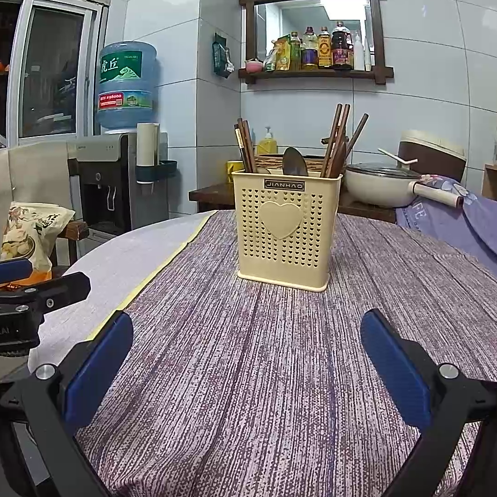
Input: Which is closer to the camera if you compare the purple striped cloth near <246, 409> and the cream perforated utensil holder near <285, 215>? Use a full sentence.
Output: Looking at the purple striped cloth near <246, 409> and the cream perforated utensil holder near <285, 215>, what sits nearer the lens is the purple striped cloth.
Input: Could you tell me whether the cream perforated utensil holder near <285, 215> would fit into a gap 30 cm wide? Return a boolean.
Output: true
